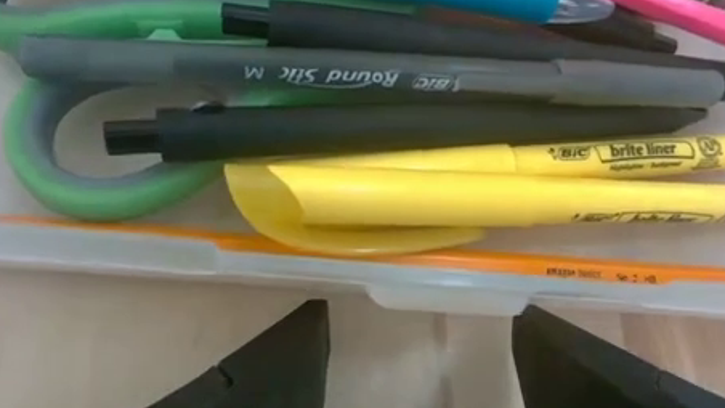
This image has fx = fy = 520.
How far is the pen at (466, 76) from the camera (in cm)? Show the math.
Real size ≈ 15.8 cm
Edges: (18, 56), (724, 88)
Size in pixels = √((724 − 18)² + (88 − 56)²) = 707 px
Distance from the camera = focal length × real size / size in pixels = 520 × 15.8 / 707 = 11.6 cm
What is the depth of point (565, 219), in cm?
11.5
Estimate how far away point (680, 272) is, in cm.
12.2
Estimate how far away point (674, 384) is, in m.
0.070
